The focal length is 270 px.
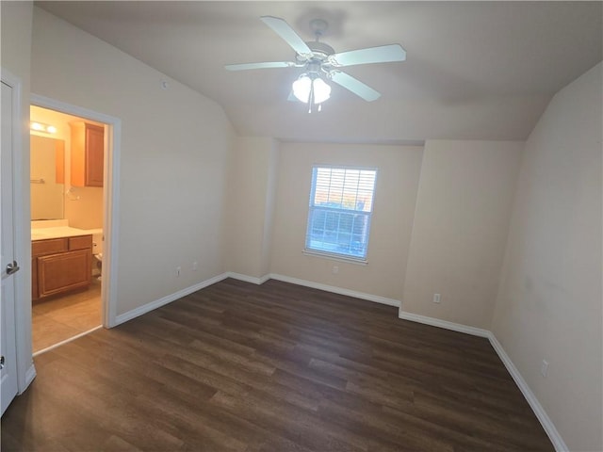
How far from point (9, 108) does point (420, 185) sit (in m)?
3.77

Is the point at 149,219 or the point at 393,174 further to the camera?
the point at 393,174

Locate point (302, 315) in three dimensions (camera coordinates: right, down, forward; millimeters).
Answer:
(18, 1169, 3463)

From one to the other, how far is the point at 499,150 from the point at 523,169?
0.33 metres

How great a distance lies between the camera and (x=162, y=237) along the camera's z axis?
10.6 ft

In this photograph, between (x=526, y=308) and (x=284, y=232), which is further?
(x=284, y=232)

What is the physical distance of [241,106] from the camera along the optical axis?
3662mm

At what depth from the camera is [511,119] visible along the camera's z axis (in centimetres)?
283

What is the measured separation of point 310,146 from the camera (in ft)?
14.1

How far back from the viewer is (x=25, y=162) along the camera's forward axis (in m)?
1.72

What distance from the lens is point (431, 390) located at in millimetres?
2271

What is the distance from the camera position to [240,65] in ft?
5.82

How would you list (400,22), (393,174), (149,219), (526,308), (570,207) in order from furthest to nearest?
1. (393,174)
2. (149,219)
3. (526,308)
4. (570,207)
5. (400,22)

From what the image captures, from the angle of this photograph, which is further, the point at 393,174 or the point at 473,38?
the point at 393,174

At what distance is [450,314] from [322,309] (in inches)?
65.6

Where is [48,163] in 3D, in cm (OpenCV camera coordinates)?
(-334, -83, 352)

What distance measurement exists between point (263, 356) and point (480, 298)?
9.02ft

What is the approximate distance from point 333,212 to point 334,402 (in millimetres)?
2767

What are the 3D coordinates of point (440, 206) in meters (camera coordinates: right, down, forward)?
(1.77, -0.25, 3.40)

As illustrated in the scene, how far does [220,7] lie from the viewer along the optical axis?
175cm

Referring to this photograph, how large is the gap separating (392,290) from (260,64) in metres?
3.50

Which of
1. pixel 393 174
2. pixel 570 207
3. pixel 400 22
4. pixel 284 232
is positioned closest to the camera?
pixel 400 22

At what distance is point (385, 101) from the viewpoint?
3010 mm
